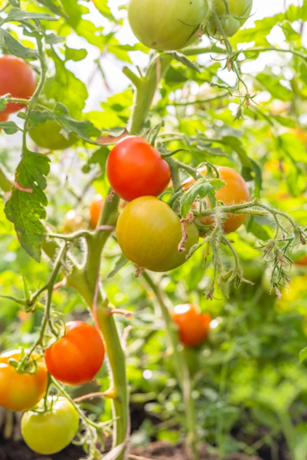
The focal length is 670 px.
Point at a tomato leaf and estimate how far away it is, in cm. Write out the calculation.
Location: (29, 202)
Edge pixels: (28, 253), (31, 152)
Apparent size = √((31 - 28)² + (253 - 152)²) = 101 px
True size ≈ 8.7 cm
Distance from the camera = focal length × true size / apparent size = 670 × 8.7 / 101 = 57.7 cm
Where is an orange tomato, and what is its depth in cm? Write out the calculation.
Location: (226, 196)
Edge pixels: (221, 166), (234, 231)
Apparent size = √((234 - 221)² + (231 - 166)²) = 66 px
True size ≈ 5.6 cm
Distance from the camera = focal length × true size / apparent size = 670 × 5.6 / 66 = 56.8 cm
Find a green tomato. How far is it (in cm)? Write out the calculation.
Location: (50, 427)
Edge pixels: (26, 443), (75, 410)
Apparent size = √((75 - 26)² + (443 - 410)²) = 59 px
True size ≈ 5.7 cm
Distance from the camera = focal length × true size / apparent size = 670 × 5.7 / 59 = 64.7 cm
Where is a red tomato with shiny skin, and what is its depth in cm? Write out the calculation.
Location: (75, 354)
Edge pixels: (60, 381), (92, 325)
Apparent size = √((92 - 60)² + (381 - 325)²) = 64 px
True size ≈ 5.8 cm
Distance from the camera = focal length × true size / apparent size = 670 × 5.8 / 64 = 60.7 cm
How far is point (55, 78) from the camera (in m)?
0.678
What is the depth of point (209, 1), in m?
0.518
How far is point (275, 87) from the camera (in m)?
0.774
